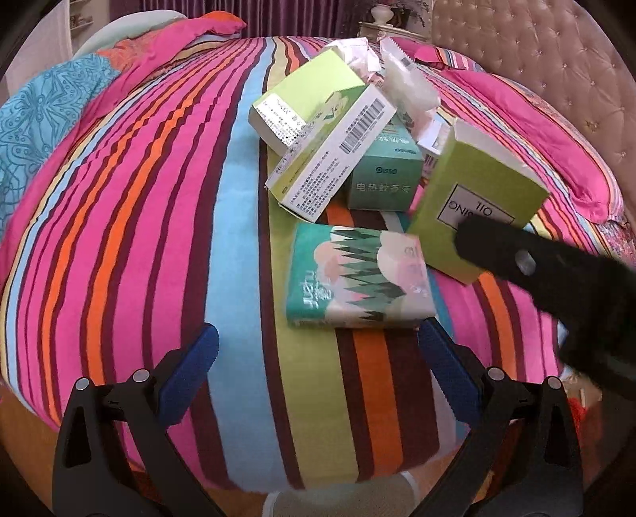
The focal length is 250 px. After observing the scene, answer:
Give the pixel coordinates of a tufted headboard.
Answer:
(557, 60)

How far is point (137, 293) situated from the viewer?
12.0cm

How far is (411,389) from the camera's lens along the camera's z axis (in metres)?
0.11

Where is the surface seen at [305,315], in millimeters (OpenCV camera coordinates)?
(-6, 24, 104)

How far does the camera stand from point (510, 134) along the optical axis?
1.182 feet

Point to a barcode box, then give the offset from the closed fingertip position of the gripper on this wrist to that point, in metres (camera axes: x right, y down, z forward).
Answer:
(330, 155), offset (0.006, -0.087, -0.015)

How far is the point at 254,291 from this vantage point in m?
0.13

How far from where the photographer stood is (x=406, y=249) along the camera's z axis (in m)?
0.12

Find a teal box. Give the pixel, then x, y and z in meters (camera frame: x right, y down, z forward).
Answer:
(382, 183), at (0.040, -0.048, 0.146)

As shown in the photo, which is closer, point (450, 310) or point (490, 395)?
point (490, 395)

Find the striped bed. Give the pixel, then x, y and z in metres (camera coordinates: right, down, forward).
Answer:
[159, 239], at (-0.108, -0.014, 0.142)

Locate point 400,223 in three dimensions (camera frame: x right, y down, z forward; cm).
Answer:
(5.8, -2.5, 16.4)

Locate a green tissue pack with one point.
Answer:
[358, 282]

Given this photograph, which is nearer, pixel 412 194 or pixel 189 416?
pixel 189 416

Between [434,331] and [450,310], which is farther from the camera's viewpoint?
[450,310]

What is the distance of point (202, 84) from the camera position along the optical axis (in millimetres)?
320

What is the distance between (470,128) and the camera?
0.336 ft

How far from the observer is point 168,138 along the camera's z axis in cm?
21.2

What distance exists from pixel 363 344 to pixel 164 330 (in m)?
0.11

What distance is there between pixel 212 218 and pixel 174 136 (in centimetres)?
15.3

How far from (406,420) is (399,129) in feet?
0.61

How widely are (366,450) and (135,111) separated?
1.688ft
